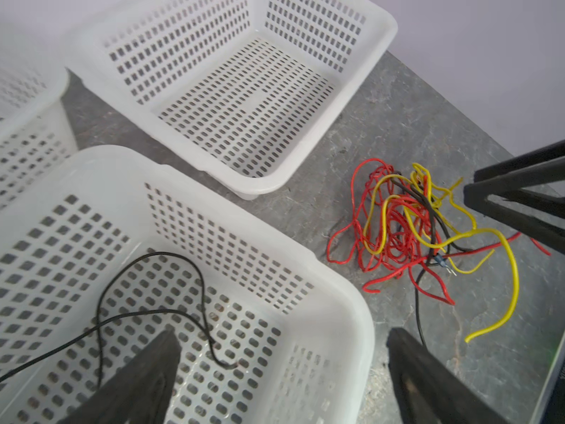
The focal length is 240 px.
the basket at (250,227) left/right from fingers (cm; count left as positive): 1.9
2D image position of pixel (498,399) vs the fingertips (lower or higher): lower
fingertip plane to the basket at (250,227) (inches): 3.8
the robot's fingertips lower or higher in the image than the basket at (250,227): lower
